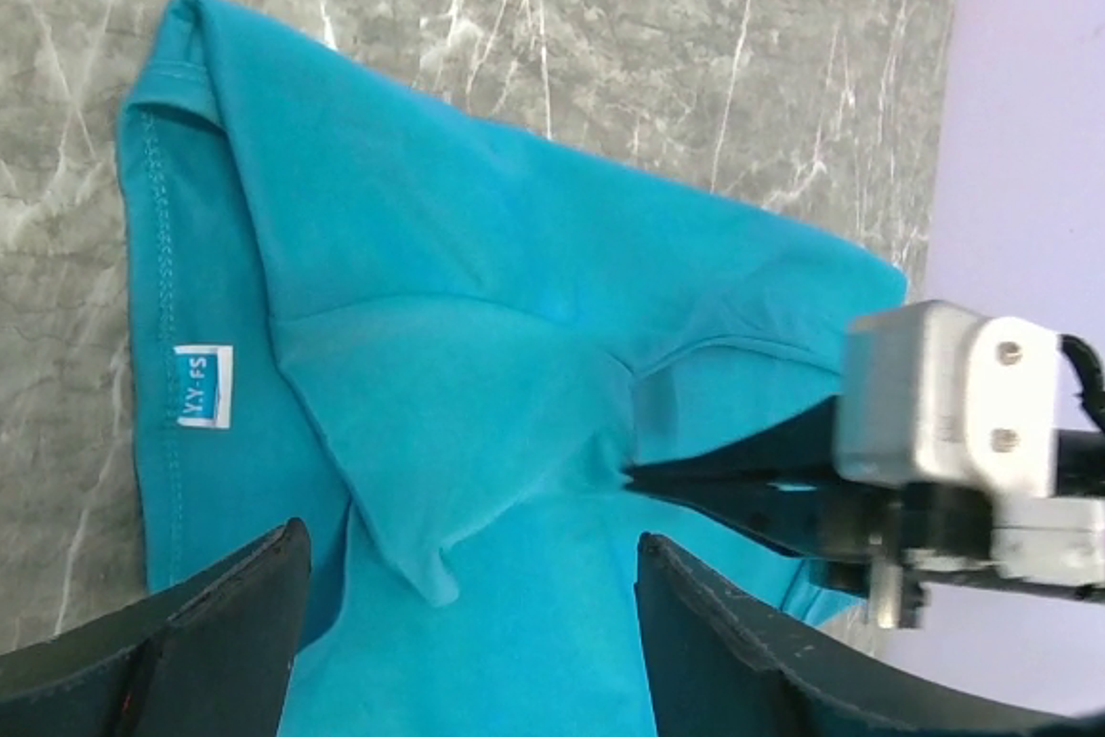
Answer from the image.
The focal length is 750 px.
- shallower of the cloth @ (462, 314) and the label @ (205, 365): the label
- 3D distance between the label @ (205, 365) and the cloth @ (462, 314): 9.6 cm
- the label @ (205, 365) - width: 1.5 cm
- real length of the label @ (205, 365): 2.5 cm
